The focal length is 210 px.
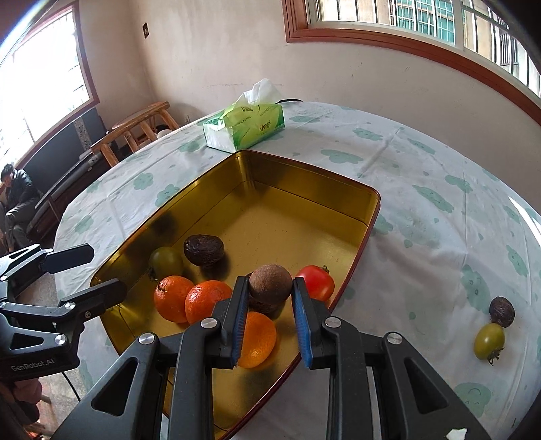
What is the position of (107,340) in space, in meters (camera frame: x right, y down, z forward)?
(-0.168, 0.114, 0.144)

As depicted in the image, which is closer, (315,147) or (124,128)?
(315,147)

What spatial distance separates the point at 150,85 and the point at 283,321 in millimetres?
2914

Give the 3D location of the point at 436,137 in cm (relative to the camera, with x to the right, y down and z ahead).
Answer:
(64.2, -35.6, 54.7)

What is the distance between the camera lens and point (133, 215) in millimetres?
267

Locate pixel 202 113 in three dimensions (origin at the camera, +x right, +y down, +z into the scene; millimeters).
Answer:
(-573, -998, 1516)

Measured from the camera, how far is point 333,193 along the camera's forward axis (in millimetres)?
205

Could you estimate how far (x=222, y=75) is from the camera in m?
1.088

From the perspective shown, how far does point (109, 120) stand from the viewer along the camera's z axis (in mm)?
1714

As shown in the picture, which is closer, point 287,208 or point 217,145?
point 287,208

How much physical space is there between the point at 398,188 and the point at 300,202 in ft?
0.464

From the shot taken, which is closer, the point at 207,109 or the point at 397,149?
the point at 397,149

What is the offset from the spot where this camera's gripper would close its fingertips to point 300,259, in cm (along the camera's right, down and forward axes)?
(2.8, -0.9, 6.0)

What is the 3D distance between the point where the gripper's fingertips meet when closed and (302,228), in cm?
9.7

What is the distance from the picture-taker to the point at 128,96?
67.61 inches

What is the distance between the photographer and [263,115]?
334mm

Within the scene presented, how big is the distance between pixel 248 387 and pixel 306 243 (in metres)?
0.139

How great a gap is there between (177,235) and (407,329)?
24.7 centimetres

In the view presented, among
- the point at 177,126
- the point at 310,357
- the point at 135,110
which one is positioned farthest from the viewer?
the point at 135,110

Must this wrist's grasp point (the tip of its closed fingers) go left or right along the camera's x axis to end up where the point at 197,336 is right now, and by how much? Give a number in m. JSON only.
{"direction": "left", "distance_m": 0.028}

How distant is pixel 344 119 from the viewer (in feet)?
1.330

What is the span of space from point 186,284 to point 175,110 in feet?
7.550

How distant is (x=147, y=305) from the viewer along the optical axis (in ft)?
0.558

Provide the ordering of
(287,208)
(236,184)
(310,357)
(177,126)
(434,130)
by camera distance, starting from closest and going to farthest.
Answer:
(310,357)
(287,208)
(236,184)
(434,130)
(177,126)

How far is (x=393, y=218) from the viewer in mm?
208

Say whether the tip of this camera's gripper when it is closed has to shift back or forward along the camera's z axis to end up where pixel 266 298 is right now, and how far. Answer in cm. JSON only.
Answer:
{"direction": "back", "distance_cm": 2.6}

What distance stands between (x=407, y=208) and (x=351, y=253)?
10.8 cm
